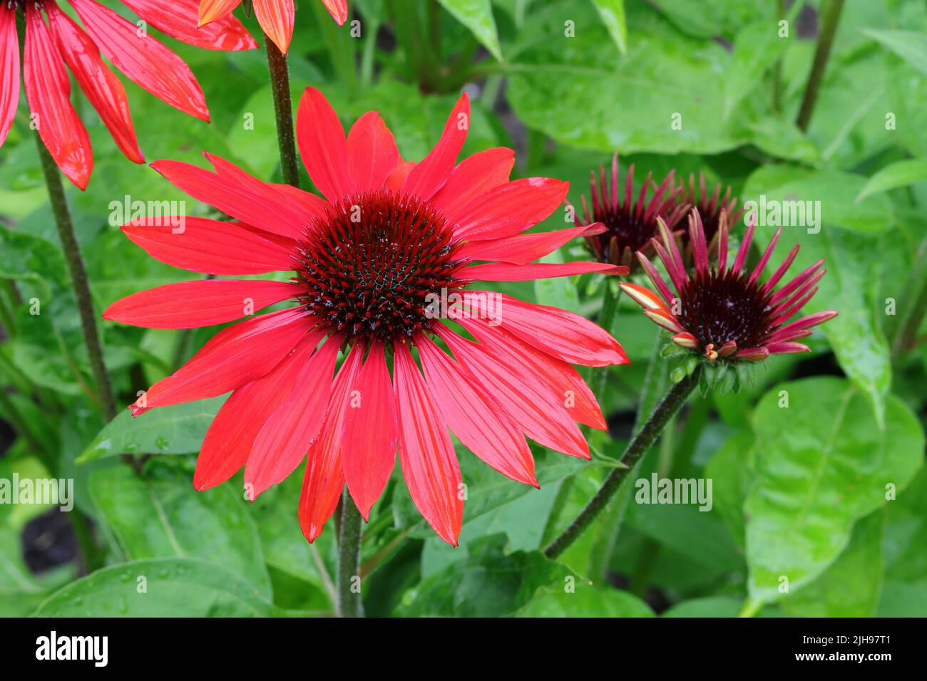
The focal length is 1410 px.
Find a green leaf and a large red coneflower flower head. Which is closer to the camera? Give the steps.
Green leaf: pixel (157, 591), depth ≈ 33.2 cm
Large red coneflower flower head: pixel (371, 314), depth ≈ 28.7 cm
Depths: 28.7 < 33.2
Closer: large red coneflower flower head
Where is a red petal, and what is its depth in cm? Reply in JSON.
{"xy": [426, 451], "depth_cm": 27.2}
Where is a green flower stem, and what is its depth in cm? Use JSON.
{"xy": [77, 280], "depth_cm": 33.5}
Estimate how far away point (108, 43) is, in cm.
29.5
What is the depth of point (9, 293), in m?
0.42
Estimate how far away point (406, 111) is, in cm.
43.6
